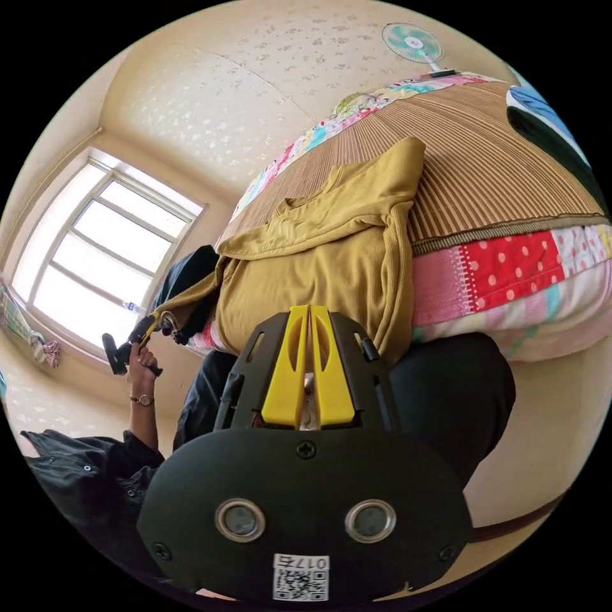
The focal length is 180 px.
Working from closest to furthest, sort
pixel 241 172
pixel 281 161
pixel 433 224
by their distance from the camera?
pixel 433 224
pixel 281 161
pixel 241 172

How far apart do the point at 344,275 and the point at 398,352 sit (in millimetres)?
100

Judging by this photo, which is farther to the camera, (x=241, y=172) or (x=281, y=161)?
(x=241, y=172)

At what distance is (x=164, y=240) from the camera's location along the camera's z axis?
5.098 ft

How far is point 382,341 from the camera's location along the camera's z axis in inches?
6.01

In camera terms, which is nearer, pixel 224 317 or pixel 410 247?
pixel 410 247

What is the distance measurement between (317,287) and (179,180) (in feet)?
8.17

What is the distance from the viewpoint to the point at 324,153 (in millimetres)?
522

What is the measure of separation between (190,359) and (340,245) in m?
1.79

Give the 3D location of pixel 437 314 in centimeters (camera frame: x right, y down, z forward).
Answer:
(12.1, 0.3, 13.5)

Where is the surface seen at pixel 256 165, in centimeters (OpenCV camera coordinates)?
(-51.2, -154.7, 146.5)

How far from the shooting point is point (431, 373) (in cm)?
13.5

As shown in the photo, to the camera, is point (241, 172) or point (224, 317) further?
point (241, 172)

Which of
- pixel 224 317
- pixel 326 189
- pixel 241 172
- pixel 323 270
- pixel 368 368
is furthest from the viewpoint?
pixel 241 172

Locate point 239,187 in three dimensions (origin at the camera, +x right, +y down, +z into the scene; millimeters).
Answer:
(-782, -1476, 1734)

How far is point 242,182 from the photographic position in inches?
65.79

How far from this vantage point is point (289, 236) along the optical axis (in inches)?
12.07

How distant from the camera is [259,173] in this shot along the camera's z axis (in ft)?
5.12

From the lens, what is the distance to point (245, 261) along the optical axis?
16.30 inches

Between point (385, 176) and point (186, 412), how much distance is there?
0.69m

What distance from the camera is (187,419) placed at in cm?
38.0

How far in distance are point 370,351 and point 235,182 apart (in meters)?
2.37

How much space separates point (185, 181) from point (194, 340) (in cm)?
212.0
